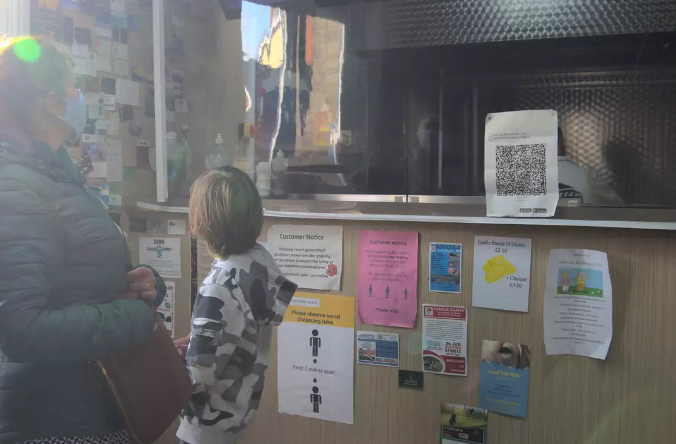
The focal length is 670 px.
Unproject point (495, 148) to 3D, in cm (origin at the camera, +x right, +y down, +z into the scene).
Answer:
(41, -19, 174)

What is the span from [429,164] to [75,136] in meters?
1.12

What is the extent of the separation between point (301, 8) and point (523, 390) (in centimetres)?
153

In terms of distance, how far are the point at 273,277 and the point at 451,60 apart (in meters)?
1.21

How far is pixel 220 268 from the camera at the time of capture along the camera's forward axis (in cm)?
151

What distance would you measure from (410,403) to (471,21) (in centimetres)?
130

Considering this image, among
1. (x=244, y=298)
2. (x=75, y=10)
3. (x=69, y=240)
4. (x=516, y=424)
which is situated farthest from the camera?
(x=75, y=10)

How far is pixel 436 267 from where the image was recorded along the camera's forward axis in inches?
74.3

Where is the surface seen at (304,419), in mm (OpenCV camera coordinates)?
(-104, 620, 2073)

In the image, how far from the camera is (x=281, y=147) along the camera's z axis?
2.34 meters

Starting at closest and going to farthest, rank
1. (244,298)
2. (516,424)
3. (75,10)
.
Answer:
1. (244,298)
2. (516,424)
3. (75,10)

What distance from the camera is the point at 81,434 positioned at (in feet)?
3.88

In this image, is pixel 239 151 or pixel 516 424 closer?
pixel 516 424

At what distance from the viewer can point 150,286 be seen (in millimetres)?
1274

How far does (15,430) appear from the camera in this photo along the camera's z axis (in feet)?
3.76

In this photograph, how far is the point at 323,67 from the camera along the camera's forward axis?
2375 millimetres

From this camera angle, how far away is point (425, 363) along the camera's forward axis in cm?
190

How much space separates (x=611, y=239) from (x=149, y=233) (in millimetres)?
1537

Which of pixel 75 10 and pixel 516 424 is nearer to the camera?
pixel 516 424

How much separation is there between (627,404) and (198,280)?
1.36m

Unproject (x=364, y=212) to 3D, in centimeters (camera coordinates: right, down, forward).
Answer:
(8, -3, 198)

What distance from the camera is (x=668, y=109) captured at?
1.98 meters

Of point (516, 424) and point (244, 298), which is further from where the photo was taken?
point (516, 424)
